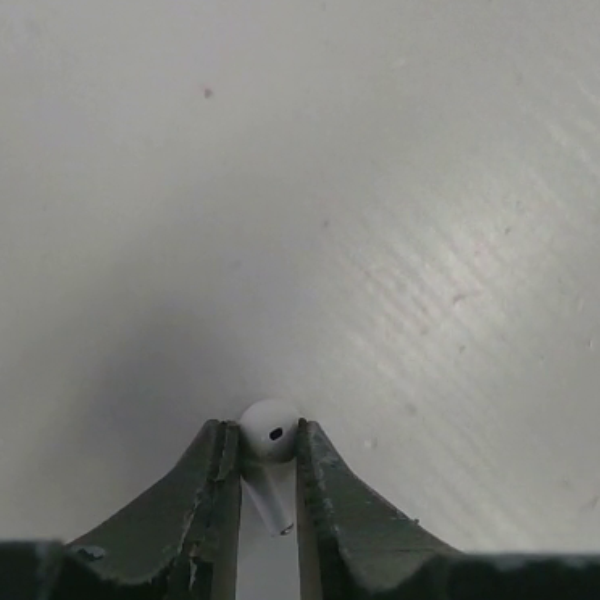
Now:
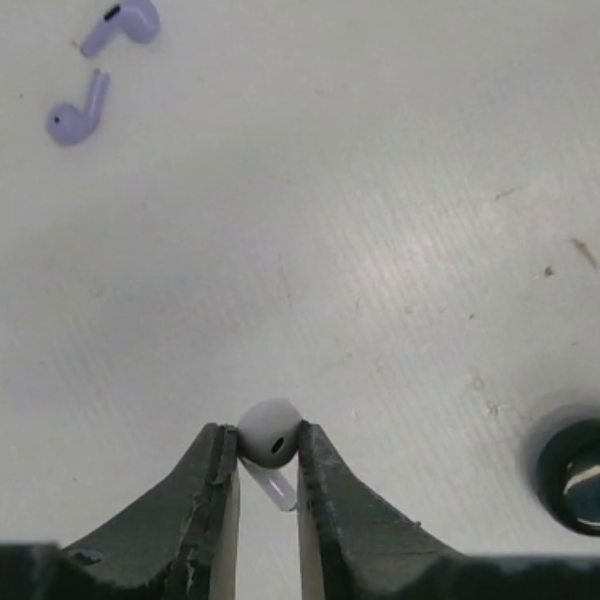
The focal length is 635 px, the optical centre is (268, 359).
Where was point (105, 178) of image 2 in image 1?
out of view
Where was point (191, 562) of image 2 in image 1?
on the gripper
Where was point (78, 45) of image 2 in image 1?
out of view
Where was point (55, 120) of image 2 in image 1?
out of view
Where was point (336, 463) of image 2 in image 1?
on the gripper
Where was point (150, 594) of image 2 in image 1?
on the gripper
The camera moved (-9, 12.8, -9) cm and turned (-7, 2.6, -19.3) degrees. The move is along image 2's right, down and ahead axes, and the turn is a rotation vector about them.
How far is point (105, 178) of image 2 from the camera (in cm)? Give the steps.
Same point in image 1: out of view, so can't triangulate
Estimated depth ≈ 25.6 cm
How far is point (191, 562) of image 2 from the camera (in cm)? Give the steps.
Same point in image 1: it moves with the camera, so can't triangulate
Estimated depth ≈ 7.2 cm
